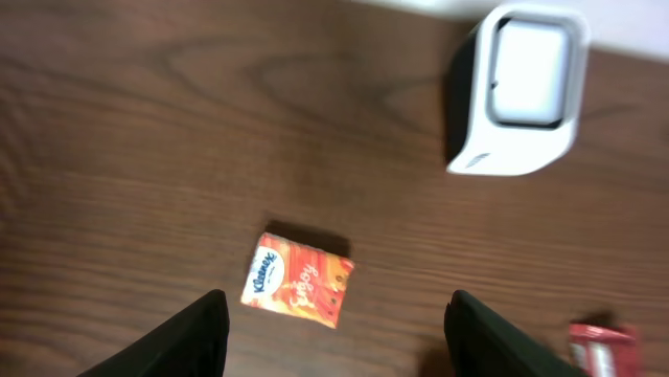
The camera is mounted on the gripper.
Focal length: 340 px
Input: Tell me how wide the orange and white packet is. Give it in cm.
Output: The real-world width of the orange and white packet is close to 5.1 cm.
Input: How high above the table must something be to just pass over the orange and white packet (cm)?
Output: The top of the orange and white packet is 3.4 cm above the table.
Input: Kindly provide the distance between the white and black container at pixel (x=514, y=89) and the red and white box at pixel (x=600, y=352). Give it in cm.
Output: The estimated distance from the red and white box at pixel (x=600, y=352) to the white and black container at pixel (x=514, y=89) is 23.3 cm.
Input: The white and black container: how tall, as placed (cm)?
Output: In this pose, the height of the white and black container is 9.0 cm.
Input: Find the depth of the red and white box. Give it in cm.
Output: By my estimate, the red and white box is 28.5 cm from the camera.
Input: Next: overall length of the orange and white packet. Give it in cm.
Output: The estimated length of the orange and white packet is 7.2 cm.
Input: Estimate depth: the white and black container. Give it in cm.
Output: The depth at the white and black container is 25.7 cm.
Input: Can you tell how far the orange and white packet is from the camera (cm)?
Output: The z-distance from the camera to the orange and white packet is 24.9 cm.
